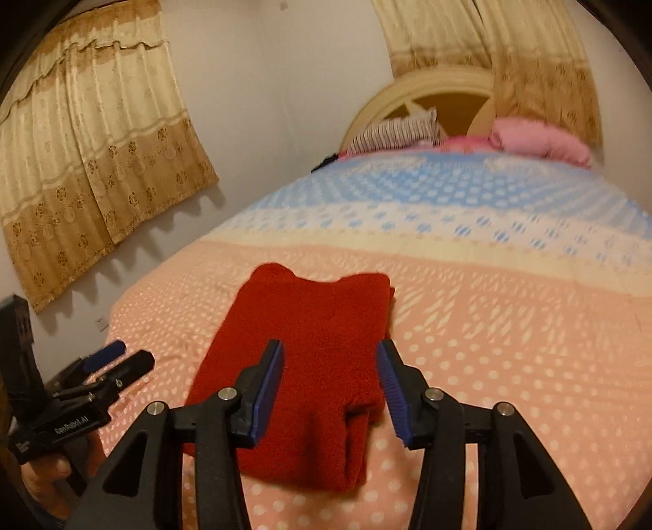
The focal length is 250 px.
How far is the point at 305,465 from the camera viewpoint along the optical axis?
0.129 meters

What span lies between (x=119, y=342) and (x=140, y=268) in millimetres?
1452

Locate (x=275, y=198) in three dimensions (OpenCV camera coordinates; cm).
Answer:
(-20.9, -32.7, 94.7)

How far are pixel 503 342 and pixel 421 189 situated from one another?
533 millimetres

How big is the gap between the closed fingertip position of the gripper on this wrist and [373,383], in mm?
64

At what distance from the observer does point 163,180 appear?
4.051ft

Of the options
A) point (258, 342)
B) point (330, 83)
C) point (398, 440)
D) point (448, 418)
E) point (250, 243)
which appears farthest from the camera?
point (330, 83)

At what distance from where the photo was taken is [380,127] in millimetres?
1399

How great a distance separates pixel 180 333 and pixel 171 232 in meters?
1.371

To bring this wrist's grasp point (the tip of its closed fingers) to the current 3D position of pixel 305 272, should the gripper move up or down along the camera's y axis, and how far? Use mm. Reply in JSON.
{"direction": "up", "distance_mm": 50}

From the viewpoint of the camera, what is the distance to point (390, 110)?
147.3 centimetres

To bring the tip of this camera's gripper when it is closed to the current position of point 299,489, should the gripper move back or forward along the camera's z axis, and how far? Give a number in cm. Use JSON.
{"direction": "forward", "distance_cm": 2.0}

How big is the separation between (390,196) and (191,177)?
1.403m

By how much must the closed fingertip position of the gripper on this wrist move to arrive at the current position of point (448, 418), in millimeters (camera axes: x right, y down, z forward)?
(35, 5, -69)

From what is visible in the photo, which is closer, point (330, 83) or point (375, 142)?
point (375, 142)

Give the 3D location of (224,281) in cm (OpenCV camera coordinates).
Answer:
(-20.7, 0.1, 46.9)

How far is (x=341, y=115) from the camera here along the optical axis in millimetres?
1731

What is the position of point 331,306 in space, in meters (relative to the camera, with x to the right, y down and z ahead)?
(0.003, 0.027, 0.263)

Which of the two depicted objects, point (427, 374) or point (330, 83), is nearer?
point (427, 374)

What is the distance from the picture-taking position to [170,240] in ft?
4.625

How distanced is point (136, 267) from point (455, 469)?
5.667ft

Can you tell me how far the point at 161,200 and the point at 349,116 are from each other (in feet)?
5.035

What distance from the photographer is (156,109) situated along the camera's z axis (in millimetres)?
1026

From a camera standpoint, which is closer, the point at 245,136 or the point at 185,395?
the point at 185,395

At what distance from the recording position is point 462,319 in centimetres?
25.0

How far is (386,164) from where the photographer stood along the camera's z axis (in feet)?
3.302

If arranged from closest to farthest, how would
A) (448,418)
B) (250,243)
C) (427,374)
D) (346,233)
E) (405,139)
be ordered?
(448,418)
(427,374)
(346,233)
(250,243)
(405,139)
